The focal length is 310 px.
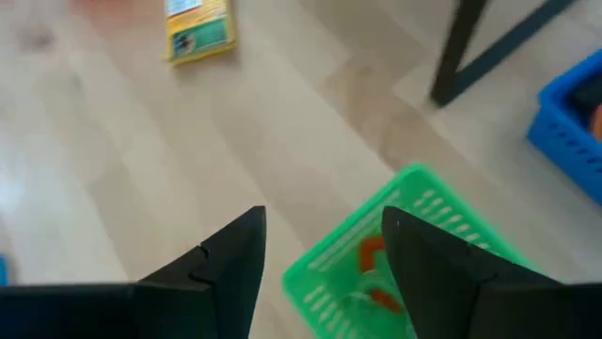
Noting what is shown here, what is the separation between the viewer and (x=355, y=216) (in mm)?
184

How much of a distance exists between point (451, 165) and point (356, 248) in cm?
9.7

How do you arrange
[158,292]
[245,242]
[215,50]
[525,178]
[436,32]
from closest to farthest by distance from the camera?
[158,292] → [245,242] → [525,178] → [436,32] → [215,50]

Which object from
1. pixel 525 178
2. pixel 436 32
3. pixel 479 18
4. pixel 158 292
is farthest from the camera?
pixel 436 32

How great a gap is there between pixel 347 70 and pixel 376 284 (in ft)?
0.592

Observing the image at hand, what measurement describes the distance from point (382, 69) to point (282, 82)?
0.297 feet

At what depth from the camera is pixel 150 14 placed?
347mm

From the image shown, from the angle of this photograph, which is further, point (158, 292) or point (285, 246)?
point (285, 246)

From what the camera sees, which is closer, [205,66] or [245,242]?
[245,242]

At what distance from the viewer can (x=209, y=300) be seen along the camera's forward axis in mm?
54

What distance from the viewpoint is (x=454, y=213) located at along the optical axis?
181 millimetres

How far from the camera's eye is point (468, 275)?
0.063m

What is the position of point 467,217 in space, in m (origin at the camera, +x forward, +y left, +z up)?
(0.172, -0.094, -0.027)

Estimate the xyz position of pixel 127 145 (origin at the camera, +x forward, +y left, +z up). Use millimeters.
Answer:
(305, 173, 23)

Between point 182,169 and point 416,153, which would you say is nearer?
point 416,153

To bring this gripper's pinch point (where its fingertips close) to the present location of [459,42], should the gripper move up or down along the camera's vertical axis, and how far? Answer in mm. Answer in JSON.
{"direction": "up", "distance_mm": 91}

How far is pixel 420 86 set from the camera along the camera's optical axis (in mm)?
255

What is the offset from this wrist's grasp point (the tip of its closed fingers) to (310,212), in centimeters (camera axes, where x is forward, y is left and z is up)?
(13.8, 0.2, -1.7)

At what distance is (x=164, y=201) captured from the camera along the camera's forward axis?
0.916ft

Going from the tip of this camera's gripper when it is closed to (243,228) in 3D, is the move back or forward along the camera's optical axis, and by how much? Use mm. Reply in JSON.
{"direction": "back", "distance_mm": 26}

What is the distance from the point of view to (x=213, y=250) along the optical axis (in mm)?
70

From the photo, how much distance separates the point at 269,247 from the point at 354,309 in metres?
0.080

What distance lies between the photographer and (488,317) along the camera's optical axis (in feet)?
0.187

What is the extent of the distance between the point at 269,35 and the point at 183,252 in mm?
220

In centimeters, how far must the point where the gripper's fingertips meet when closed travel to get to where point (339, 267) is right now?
13.2

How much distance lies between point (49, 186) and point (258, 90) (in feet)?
0.784

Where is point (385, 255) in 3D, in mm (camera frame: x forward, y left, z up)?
(223, -62, -64)
